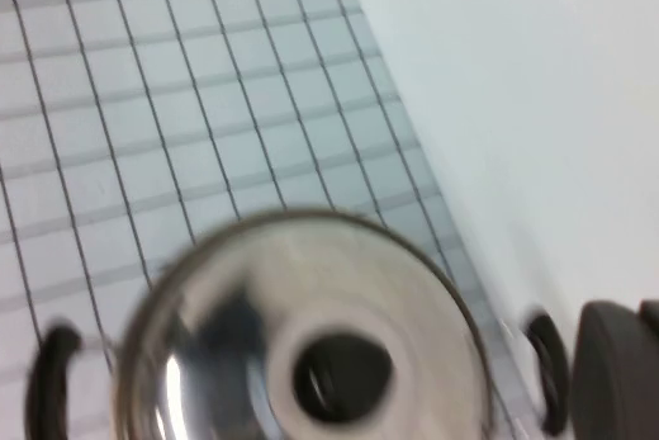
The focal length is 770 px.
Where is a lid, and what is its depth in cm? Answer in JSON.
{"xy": [306, 325], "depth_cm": 43.5}
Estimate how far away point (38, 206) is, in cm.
57.6
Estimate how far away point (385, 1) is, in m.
0.71
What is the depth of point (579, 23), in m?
0.49
